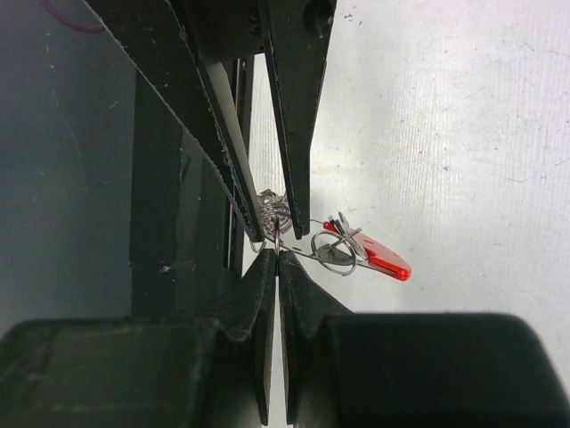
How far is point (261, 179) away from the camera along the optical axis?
419mm

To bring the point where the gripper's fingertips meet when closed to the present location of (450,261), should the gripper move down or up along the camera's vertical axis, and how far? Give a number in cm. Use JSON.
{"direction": "down", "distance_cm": 3.4}

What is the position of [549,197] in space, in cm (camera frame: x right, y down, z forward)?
(26.9, -1.5, 35.1)

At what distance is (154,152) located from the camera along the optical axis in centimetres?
44.8

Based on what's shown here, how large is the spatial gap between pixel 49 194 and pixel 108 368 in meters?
0.558

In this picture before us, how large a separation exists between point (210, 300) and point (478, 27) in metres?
0.428

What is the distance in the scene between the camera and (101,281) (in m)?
0.473

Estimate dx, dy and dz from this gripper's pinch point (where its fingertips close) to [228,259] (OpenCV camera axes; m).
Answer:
(-0.064, 0.039, 0.282)

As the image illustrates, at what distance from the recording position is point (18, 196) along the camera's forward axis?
1.649 feet

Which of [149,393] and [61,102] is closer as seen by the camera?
[149,393]

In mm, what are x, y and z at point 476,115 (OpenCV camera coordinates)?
(202, -102, 364)

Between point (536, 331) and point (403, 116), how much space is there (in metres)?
0.262

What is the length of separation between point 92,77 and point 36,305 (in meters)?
0.333

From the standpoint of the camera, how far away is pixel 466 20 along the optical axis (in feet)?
1.192

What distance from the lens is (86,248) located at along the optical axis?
0.477 meters

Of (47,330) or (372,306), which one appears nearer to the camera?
(47,330)

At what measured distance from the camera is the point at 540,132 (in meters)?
0.351

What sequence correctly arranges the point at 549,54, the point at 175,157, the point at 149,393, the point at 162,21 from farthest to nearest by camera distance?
the point at 175,157, the point at 549,54, the point at 162,21, the point at 149,393

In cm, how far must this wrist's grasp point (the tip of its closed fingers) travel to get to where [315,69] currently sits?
7.9

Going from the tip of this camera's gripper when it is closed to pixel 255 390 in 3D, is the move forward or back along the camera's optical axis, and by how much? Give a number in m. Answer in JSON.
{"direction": "back", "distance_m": 0.083}

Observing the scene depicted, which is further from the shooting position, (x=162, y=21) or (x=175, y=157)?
(x=175, y=157)

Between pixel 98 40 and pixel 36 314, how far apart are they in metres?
0.394

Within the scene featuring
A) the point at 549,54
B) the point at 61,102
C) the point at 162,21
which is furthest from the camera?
the point at 61,102

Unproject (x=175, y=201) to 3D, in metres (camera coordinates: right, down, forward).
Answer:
(-0.136, -0.014, 0.443)

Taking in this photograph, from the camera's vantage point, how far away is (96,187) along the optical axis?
47.1 cm

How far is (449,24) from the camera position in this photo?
36.7 cm
